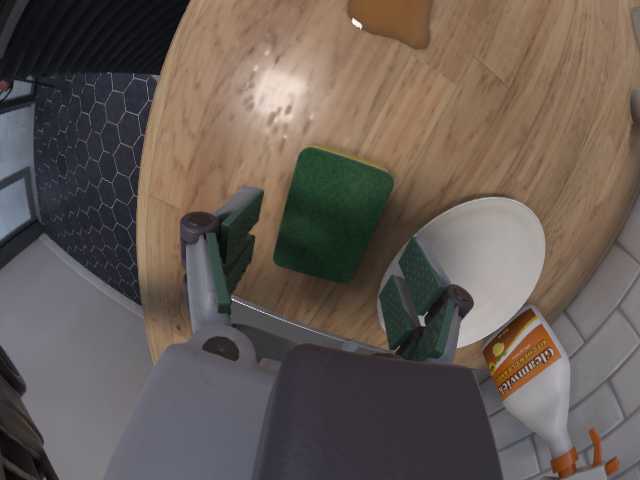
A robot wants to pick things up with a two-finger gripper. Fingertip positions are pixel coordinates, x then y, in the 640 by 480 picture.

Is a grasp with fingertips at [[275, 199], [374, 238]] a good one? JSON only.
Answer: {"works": true}

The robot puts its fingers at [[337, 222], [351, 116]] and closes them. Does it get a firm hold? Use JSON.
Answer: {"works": false, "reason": "finger_hits_object"}

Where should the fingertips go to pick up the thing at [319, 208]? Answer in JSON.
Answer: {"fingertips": [[276, 195], [380, 227]]}

